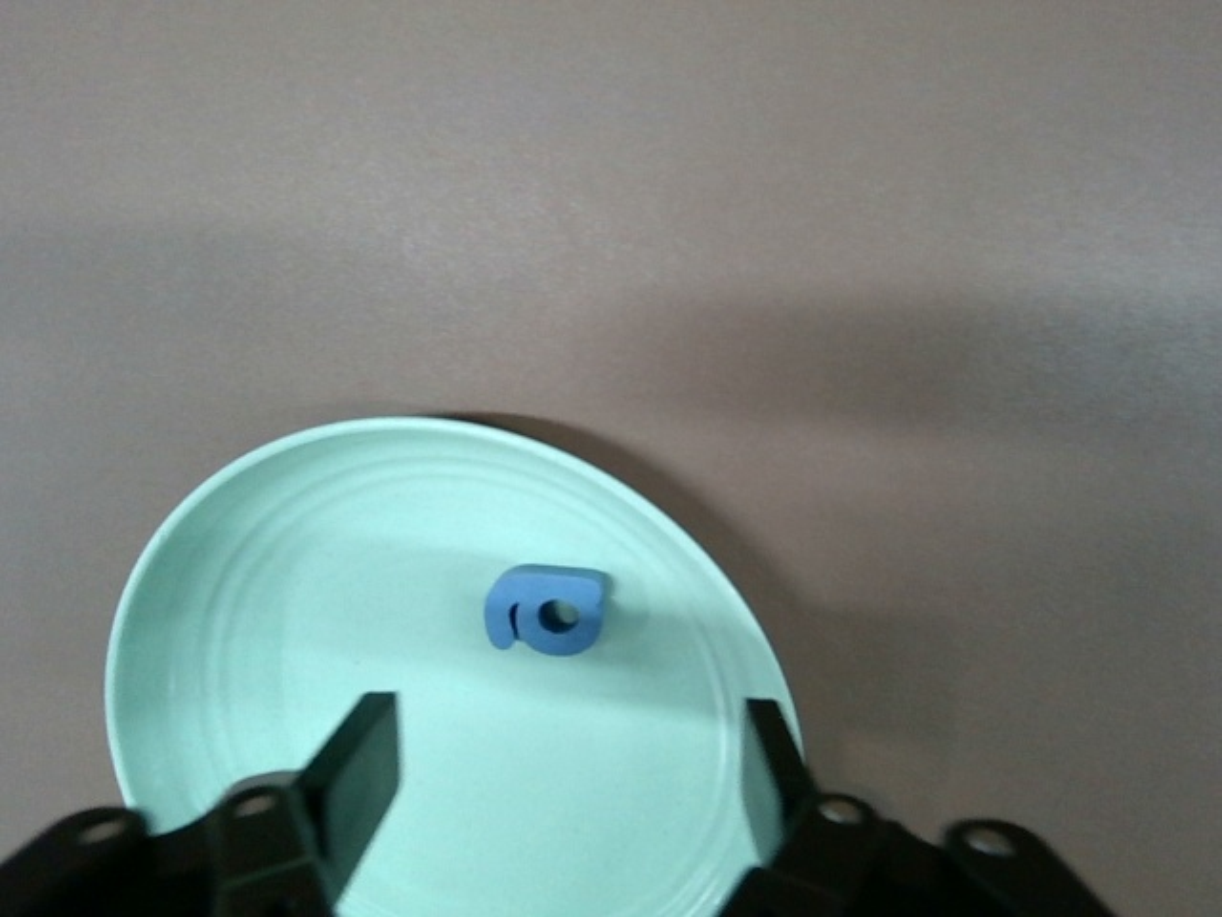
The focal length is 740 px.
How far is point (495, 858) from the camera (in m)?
0.23
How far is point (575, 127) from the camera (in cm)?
18.6
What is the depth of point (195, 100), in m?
0.20
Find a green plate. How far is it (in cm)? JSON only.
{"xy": [319, 577], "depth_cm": 21.7}
